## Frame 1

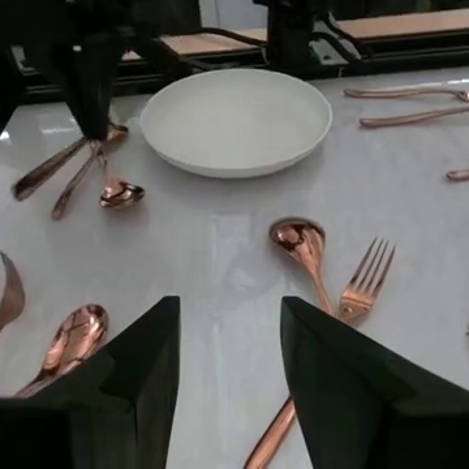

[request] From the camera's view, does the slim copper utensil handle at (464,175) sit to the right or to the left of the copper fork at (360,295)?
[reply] right
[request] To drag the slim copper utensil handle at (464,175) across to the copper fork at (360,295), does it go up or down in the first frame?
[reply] down
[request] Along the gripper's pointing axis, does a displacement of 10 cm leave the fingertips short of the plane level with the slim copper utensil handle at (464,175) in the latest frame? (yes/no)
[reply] Yes
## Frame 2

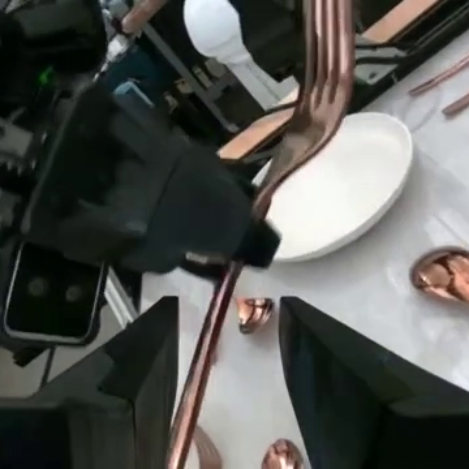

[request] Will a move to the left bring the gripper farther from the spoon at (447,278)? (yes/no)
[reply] Yes
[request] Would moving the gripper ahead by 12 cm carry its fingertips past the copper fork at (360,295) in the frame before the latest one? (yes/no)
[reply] No
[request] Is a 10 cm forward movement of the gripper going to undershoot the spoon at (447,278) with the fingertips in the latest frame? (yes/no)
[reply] Yes
